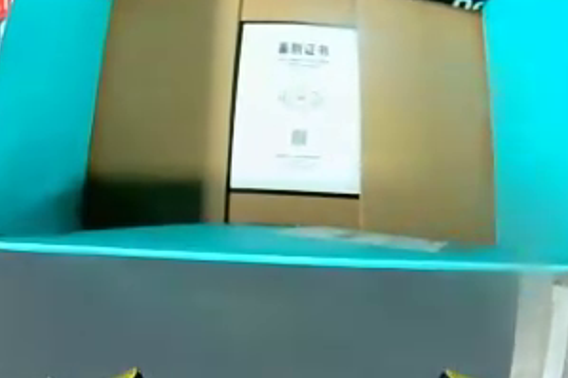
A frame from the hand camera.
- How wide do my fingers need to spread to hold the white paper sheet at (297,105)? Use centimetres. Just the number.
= 11.2
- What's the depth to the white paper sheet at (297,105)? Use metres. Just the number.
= 0.350
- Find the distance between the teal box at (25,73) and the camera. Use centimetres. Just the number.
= 22.3
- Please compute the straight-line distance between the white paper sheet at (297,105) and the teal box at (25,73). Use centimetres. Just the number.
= 23.3
